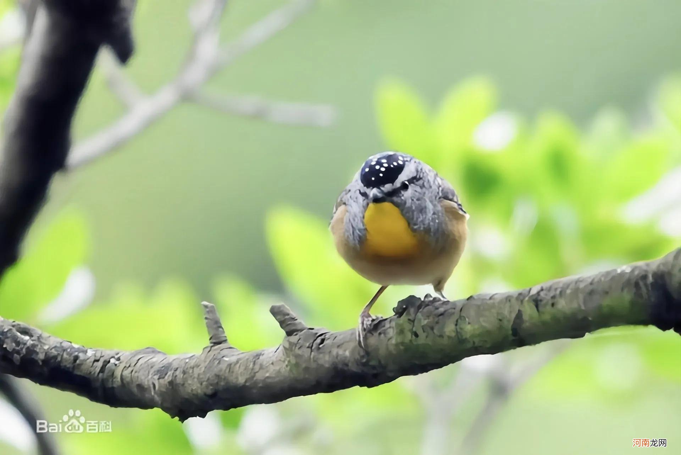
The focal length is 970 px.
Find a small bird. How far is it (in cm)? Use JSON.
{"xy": [399, 226], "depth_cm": 30.5}
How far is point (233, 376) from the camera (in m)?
0.303
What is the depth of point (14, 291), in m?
0.406
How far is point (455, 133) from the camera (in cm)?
43.0
